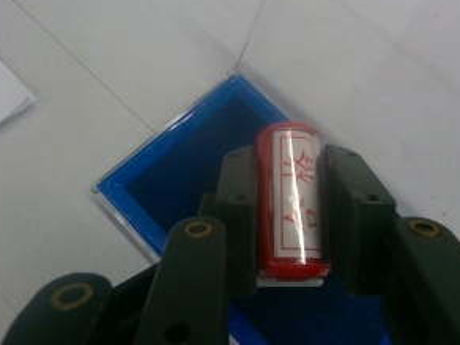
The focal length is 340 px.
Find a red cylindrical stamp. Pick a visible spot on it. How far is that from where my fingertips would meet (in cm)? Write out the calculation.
Where the fingertips would meet: pixel (286, 181), depth ≈ 11.2 cm
Red cylindrical stamp: pixel (289, 144), depth ≈ 10.0 cm
Ahead = object depth − fingertip depth = 10.0 − 11.2 = -1.2 cm
Right of the fingertips ≈ 0.0 cm
Down from the fingertips ≈ -1.2 cm
Distance = √(ahead² + right² + down²) = √((-1.2)² + 0.0² + (-1.2)²) = 1.7 cm
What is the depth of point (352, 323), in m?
0.134
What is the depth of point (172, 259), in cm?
6.2
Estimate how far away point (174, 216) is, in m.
0.141
